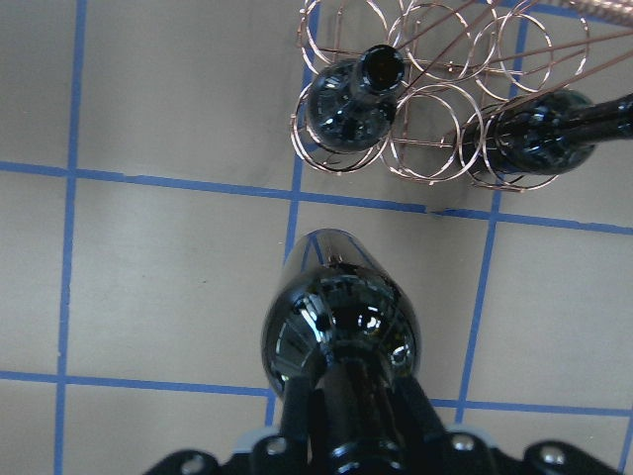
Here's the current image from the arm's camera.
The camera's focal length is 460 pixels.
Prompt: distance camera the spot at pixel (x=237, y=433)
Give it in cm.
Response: 56.4 cm

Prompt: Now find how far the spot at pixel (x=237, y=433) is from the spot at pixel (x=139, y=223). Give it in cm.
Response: 28.0 cm

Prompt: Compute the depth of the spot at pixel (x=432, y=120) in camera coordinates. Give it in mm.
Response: 528 mm

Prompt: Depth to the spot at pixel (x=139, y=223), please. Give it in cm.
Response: 51.7 cm

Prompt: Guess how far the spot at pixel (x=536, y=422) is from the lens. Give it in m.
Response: 0.597 m

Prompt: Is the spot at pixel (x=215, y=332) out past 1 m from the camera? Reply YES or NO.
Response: NO

